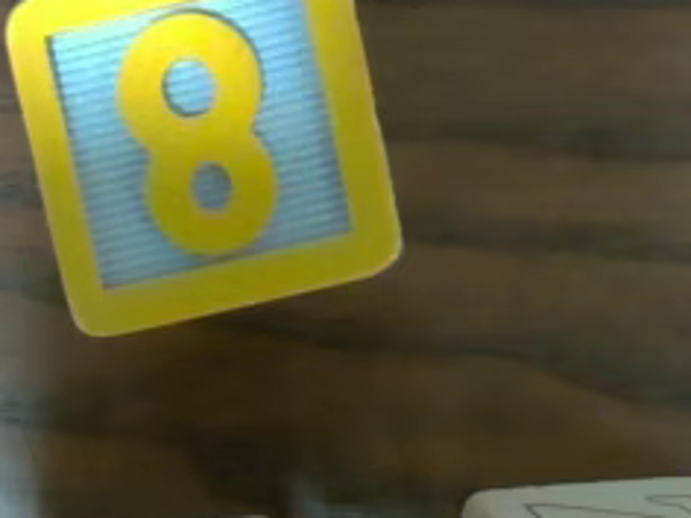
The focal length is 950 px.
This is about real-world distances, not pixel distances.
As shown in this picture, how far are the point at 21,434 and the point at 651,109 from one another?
0.083 metres

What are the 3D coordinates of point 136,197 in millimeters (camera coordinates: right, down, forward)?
(-18, -5, 81)

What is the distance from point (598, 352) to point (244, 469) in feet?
0.146

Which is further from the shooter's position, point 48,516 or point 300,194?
point 48,516

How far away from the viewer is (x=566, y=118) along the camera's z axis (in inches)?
4.67

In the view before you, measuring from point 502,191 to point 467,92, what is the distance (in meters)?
0.012

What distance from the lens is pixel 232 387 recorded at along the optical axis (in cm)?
11.3

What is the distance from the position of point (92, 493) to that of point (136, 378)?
0.015 m

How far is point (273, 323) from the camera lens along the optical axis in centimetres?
11.4

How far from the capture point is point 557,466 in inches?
4.72

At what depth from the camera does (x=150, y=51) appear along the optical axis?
0.264 feet

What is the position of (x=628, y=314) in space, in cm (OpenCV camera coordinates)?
(3.3, 0.7, 12.1)

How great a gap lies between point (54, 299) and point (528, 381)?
57mm

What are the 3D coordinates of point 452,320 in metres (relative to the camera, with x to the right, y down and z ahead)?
(0.012, 0.007, 0.117)

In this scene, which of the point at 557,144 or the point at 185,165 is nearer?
the point at 185,165

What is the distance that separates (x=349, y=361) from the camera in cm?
11.5

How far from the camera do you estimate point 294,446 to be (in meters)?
0.114

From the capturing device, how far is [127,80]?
8.0 cm

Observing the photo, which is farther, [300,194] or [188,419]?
[188,419]

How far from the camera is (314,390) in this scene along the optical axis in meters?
0.115

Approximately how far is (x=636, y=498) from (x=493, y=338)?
0.024 m
